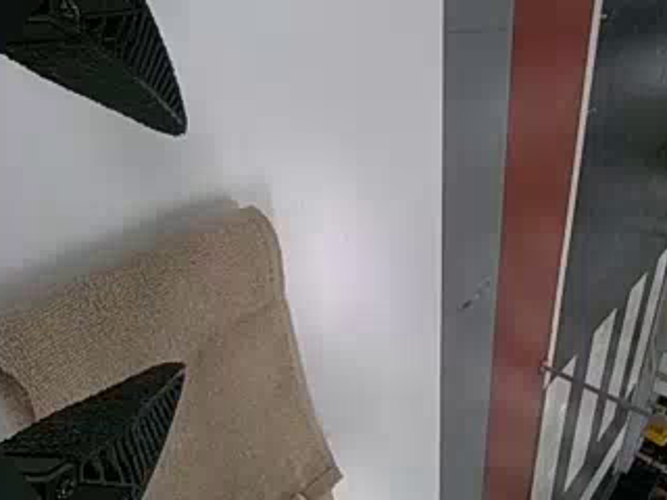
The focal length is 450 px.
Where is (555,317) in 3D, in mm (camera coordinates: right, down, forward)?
(1629, 497, 3198)

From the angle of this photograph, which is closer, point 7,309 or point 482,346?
point 7,309

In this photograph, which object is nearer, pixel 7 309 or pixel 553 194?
pixel 7 309

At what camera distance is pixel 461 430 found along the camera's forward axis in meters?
2.61

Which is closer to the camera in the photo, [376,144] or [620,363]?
[376,144]

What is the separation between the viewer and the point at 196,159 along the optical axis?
0.29m

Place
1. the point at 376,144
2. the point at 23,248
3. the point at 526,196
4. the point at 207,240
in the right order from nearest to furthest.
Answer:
the point at 23,248 → the point at 207,240 → the point at 376,144 → the point at 526,196

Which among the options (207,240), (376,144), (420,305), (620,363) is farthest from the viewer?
(620,363)

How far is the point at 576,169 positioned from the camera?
8.942 feet

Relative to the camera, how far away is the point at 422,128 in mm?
411

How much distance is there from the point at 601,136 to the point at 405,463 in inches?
119.31

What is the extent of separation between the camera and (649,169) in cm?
388.5

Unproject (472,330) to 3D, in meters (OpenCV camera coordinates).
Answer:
(0.735, 0.425, 2.345)

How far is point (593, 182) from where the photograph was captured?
2.99 m

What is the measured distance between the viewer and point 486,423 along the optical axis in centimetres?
283.7

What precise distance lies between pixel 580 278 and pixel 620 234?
824 millimetres

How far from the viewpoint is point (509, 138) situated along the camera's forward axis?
208.1 centimetres

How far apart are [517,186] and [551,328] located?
1.44 m

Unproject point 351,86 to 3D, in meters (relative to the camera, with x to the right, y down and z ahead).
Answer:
(0.014, -0.126, 0.347)

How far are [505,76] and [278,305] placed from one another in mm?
1934

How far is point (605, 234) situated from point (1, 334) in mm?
4043

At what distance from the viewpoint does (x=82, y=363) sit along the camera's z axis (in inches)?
10.36

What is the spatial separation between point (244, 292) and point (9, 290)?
0.13 meters
